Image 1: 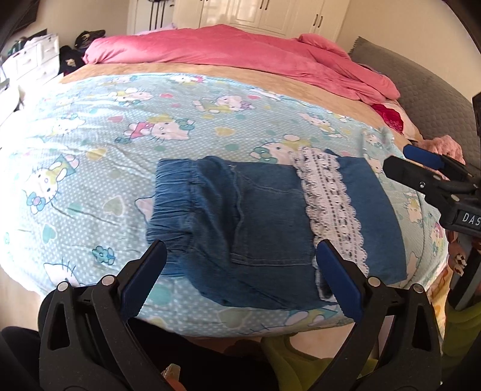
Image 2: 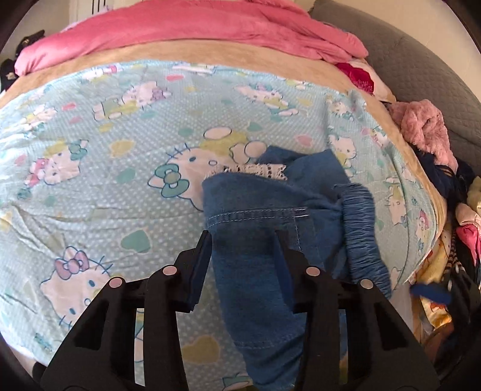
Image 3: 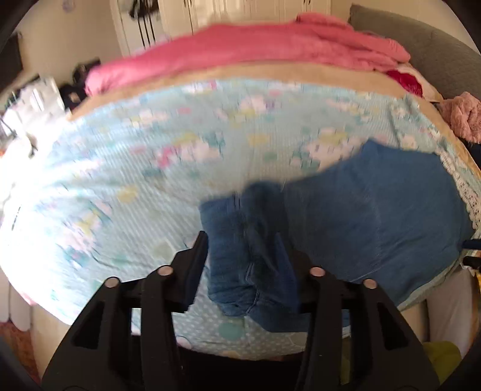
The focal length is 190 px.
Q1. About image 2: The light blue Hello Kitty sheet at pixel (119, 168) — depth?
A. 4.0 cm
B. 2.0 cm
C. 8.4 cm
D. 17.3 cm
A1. D.

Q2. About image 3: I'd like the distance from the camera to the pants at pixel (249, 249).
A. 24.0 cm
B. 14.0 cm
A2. B.

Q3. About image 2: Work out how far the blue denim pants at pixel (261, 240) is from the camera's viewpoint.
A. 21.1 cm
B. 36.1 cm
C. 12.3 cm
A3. C.

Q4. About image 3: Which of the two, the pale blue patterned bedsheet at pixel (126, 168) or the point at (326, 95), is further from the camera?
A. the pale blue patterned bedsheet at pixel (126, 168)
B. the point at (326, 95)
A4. B.

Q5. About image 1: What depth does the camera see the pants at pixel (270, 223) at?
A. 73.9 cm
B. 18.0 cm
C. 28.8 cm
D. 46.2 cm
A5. B.

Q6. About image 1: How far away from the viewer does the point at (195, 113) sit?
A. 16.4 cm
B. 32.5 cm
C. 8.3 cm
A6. B.

